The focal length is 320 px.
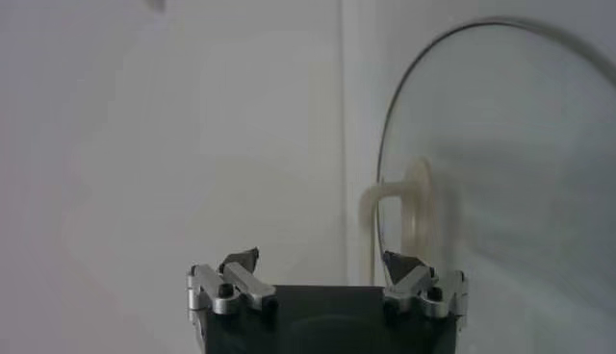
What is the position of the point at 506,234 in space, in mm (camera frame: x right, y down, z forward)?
(108, 31, 172)

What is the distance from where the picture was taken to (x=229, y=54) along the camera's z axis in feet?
1.498

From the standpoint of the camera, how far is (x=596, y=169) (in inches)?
4.88

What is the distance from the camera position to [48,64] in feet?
1.405

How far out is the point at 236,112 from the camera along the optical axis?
0.475 meters

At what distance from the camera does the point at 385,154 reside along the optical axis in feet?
1.084

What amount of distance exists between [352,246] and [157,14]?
1.445 ft

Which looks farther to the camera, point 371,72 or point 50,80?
point 50,80

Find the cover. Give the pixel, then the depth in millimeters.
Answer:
(510, 192), 168 millimeters

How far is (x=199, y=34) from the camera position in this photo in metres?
0.445

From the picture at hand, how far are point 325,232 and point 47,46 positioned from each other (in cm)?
48.0

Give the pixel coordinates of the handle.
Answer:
(409, 216)

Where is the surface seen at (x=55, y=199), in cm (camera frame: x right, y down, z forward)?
(-37.7, 3.2, 46.5)

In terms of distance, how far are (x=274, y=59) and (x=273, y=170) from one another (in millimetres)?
168

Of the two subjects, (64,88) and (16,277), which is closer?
(64,88)

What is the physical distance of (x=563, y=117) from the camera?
0.135 meters

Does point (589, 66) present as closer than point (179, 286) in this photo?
Yes

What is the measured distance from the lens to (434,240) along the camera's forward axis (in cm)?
25.4

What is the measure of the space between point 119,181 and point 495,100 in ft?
1.615
